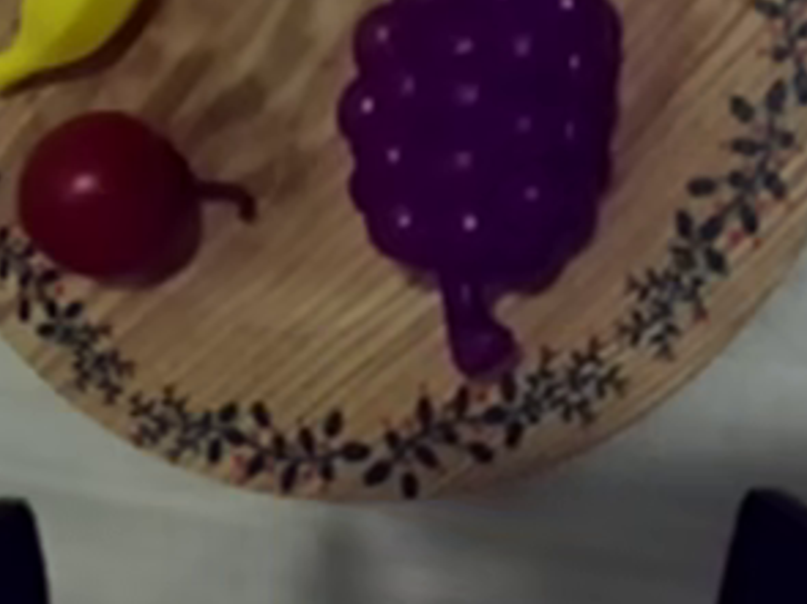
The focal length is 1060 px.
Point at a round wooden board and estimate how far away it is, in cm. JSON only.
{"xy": [261, 364], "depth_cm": 32.4}
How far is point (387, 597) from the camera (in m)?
0.326
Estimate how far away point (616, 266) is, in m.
0.285
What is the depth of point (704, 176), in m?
0.273
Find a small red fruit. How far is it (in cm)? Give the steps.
Position in the image: (108, 187)
Endpoints: (80, 275), (168, 146)
Size in pixels = sqrt((168 - 80)**2 + (275 - 146)**2) = 156 px
True size ~ 4.6 cm
Depth = focal length * true size / size in pixels = 1060 * 4.6 / 156 = 31.3 cm
